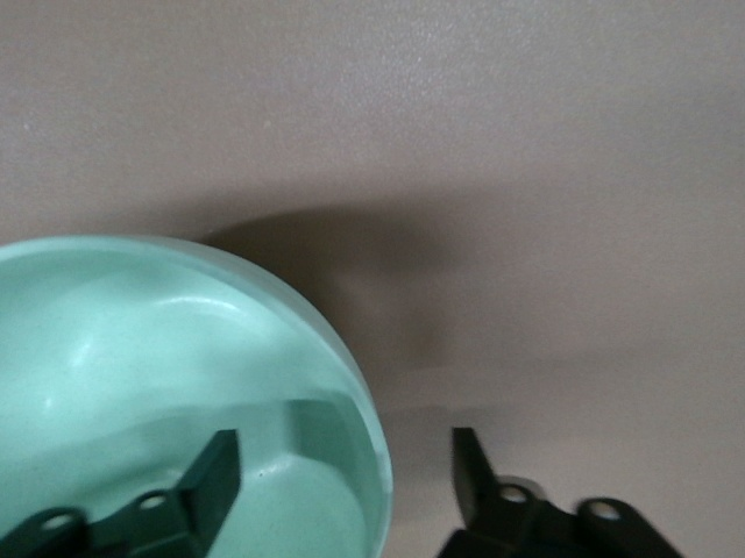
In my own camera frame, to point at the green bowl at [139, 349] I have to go up.
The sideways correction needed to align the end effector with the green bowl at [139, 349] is 72 mm to the left.
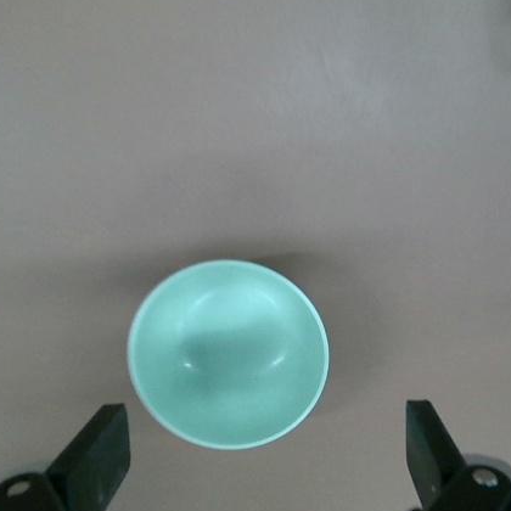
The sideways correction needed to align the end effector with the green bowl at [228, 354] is 42 mm to the left.
